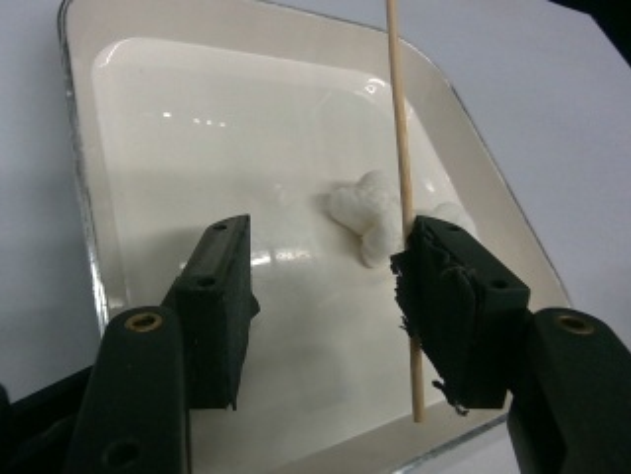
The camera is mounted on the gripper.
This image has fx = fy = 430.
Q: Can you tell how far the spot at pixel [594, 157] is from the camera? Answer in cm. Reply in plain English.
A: From where the picture was taken, the spot at pixel [594, 157] is about 27.7 cm away.
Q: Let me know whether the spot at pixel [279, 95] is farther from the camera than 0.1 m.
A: Yes
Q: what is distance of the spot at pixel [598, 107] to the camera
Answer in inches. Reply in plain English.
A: The range from the camera to the spot at pixel [598, 107] is 12.7 in.
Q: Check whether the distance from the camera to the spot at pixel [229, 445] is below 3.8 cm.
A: No
